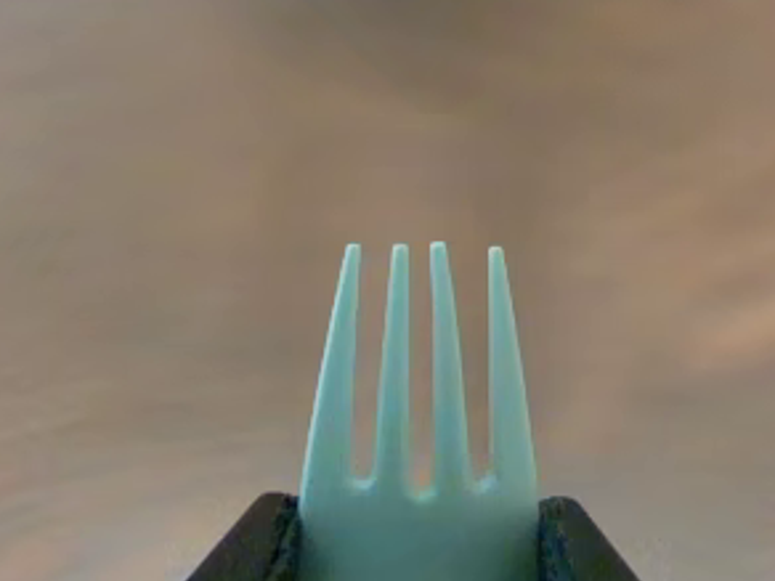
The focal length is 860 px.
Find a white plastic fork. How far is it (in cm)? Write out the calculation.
Location: (415, 579)
Endpoints: (303, 484), (536, 490)
Span in pixels = sqrt((536 - 303)**2 + (490 - 484)**2) = 233 px
True span ~ 2.6 cm
Depth = focal length * true span / span in pixels = 860 * 2.6 / 233 = 9.6 cm
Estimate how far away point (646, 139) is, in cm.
28.9
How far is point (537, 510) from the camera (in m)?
0.093
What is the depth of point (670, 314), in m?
0.280
